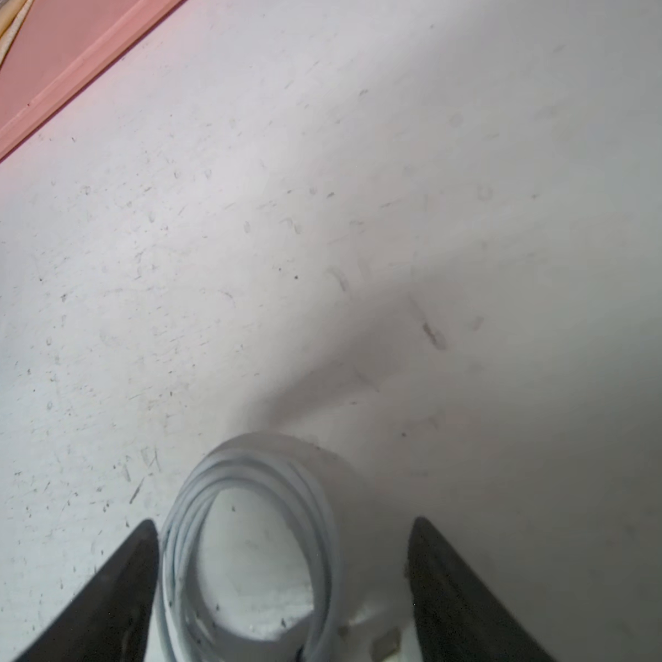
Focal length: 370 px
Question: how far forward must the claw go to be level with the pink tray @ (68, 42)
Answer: 18.2 cm

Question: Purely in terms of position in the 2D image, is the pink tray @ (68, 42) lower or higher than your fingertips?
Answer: Higher

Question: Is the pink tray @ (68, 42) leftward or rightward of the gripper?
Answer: Left

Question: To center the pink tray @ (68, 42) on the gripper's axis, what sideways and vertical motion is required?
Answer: 12.0 cm to the left / 12.7 cm up

